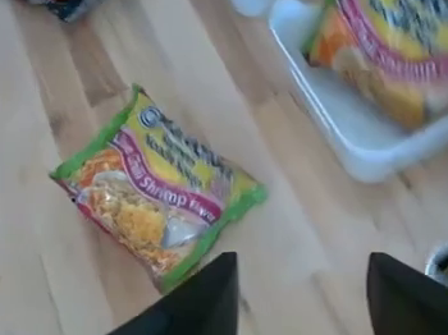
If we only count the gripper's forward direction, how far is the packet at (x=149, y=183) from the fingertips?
Roughly 20.5 cm.
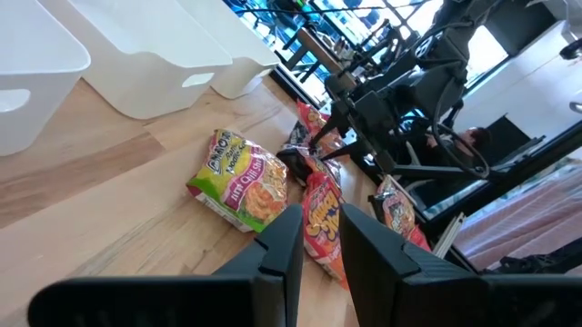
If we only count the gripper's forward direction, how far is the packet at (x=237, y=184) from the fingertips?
Roughly 17.0 cm.
